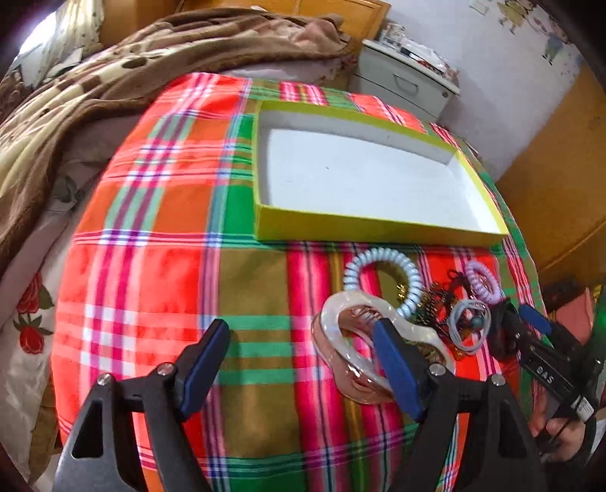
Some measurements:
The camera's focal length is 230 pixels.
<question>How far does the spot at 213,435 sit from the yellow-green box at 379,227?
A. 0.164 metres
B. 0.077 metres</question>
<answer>A</answer>
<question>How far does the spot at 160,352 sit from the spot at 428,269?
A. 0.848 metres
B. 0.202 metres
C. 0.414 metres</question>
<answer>B</answer>
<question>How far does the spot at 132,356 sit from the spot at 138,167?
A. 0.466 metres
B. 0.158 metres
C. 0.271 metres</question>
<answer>B</answer>
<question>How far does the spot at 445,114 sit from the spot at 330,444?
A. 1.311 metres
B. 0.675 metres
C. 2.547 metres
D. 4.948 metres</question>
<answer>A</answer>
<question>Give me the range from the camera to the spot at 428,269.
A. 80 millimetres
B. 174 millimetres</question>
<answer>B</answer>
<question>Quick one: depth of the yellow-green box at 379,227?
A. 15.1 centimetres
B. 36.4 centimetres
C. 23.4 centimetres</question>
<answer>A</answer>
